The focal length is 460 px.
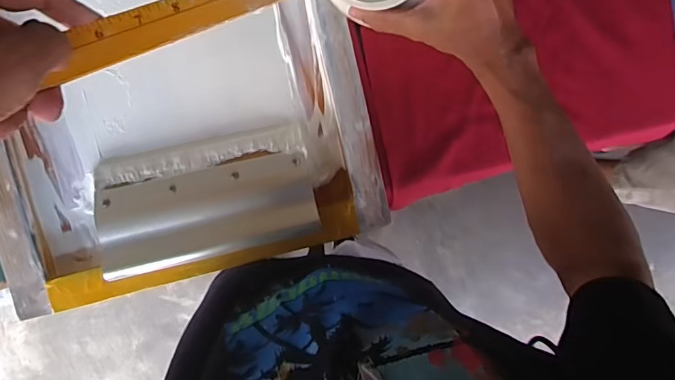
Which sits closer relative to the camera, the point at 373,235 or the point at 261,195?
the point at 261,195

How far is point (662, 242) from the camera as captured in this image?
6.192 ft

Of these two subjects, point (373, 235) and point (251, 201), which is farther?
point (373, 235)

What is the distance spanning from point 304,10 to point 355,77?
11.3 cm

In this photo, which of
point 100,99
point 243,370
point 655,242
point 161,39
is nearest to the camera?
point 161,39

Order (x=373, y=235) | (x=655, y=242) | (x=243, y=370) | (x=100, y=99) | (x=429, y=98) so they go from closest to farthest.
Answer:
(x=243, y=370), (x=100, y=99), (x=429, y=98), (x=373, y=235), (x=655, y=242)

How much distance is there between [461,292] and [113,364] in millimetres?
1185

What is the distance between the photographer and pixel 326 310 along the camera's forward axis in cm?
38.7

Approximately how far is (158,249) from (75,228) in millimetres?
116

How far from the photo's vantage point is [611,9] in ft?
2.147

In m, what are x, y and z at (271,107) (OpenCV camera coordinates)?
(-0.085, -0.107, 0.590)

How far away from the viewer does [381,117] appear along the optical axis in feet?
1.992

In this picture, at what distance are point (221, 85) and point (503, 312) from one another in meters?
1.371

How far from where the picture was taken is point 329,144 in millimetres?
601

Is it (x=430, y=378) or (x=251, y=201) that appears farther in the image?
(x=251, y=201)

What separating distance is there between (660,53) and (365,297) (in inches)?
23.06

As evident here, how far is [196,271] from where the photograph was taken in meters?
0.571

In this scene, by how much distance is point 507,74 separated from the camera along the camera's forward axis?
0.404m

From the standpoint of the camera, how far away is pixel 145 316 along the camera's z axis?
1473 mm

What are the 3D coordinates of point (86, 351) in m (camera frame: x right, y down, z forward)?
(-0.784, 0.505, 1.432)

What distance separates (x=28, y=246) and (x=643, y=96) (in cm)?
84.5

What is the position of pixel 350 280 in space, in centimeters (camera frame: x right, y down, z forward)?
(1.4, 9.3, 47.2)

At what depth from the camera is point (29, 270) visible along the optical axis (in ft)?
1.753
